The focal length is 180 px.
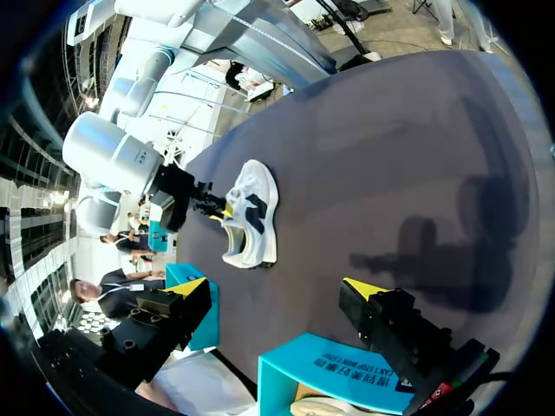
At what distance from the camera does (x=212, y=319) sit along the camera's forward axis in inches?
23.72

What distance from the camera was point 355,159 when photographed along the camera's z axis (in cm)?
32.9

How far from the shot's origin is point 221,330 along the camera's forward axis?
605 millimetres

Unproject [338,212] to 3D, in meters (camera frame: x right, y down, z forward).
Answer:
(0.122, 0.001, 0.345)

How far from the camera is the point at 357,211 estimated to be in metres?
0.316

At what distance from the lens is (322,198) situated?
0.376 m

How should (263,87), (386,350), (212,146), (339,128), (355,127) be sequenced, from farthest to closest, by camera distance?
(263,87), (212,146), (339,128), (355,127), (386,350)

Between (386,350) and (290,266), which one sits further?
(290,266)

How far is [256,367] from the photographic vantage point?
44.3cm

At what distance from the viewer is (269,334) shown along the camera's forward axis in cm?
42.8

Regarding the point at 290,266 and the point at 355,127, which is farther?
the point at 290,266

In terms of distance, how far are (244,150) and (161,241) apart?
139.6 cm

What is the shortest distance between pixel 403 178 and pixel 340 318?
287 millimetres

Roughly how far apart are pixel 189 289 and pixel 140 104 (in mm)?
636

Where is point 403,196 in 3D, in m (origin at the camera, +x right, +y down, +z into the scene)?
(0.216, -0.027, 0.256)

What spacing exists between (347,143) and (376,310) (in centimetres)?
35.4

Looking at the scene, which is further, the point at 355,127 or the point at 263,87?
the point at 263,87

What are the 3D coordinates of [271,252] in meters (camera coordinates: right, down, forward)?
(-0.010, 0.100, 0.445)

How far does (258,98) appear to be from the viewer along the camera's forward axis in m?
1.996

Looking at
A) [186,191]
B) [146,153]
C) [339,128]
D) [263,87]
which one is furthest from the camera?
[263,87]

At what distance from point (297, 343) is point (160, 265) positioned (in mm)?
5860

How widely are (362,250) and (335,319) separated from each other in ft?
0.495

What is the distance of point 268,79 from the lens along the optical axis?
1.891 m
